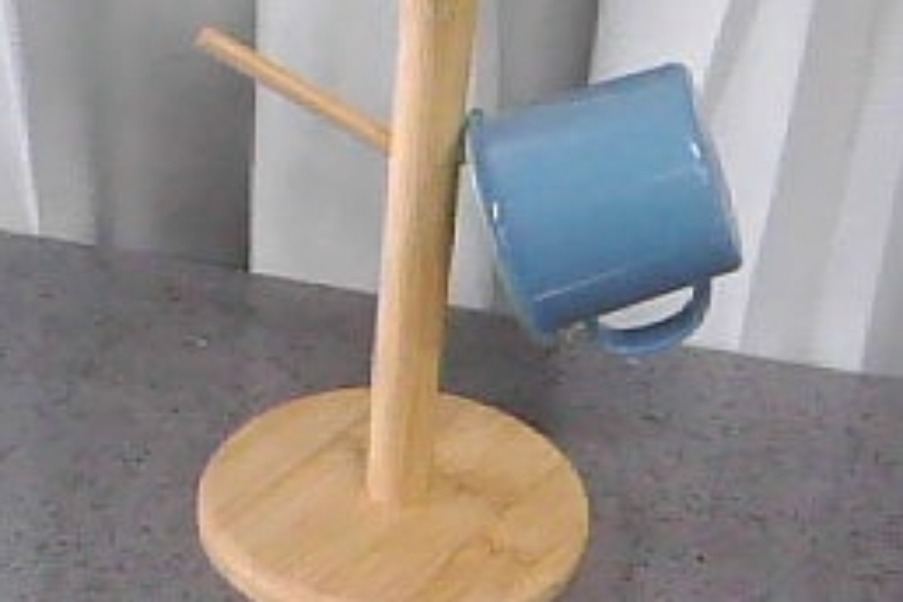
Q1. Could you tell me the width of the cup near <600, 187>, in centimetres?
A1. 6.7

